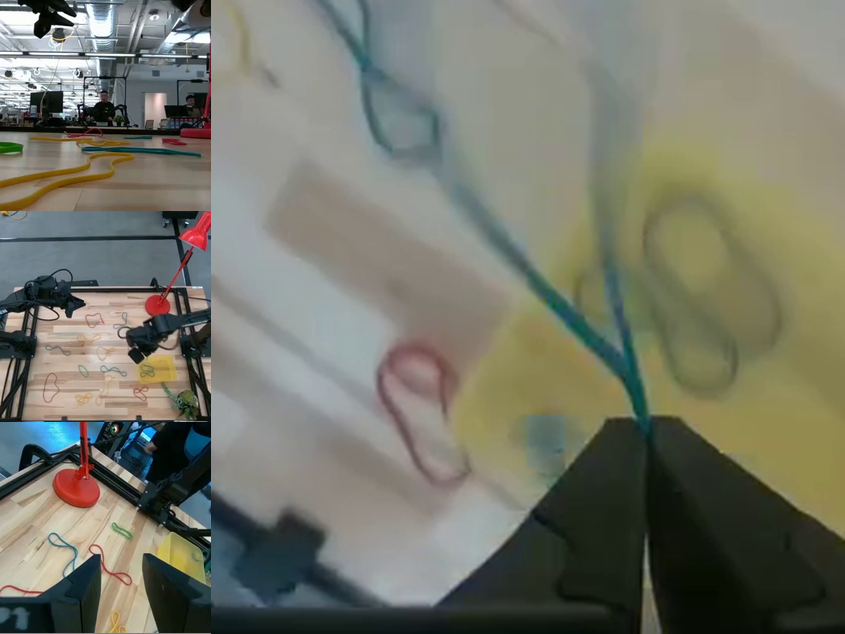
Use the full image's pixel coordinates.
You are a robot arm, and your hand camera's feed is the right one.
* **point [352, 495] depth estimate (cm):** 37.9
* **less depth (point [428, 555] vs point [697, 88]):** point [697, 88]
* **nearer to lens (point [361, 88] / point [291, 302]):** point [361, 88]
* **point [231, 567] range from camera (cm):** 40.8
* **camera-to-point [385, 398] distance (cm):** 35.0
* **line length point [697, 88] to point [352, 495] (cm):** 24.4
* **real distance point [361, 88] to point [291, 302] (cm):** 9.9
